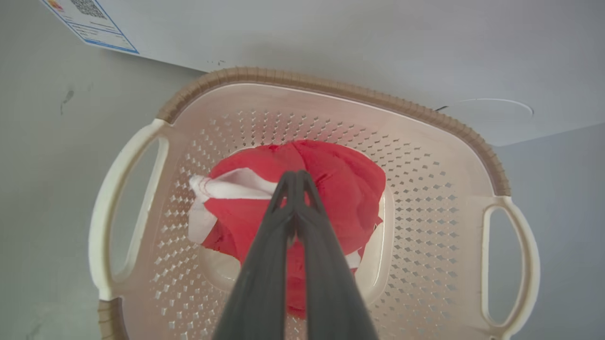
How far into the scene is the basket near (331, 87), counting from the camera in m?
about 0.201 m
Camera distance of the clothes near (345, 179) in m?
about 0.205 m
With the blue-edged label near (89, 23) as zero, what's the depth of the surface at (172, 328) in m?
about -0.063 m
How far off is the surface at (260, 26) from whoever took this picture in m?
about 0.210 m
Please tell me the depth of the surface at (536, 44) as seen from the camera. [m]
about 0.166 m
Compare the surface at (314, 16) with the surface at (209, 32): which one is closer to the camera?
the surface at (314, 16)
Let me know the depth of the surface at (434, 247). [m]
about 0.261 m
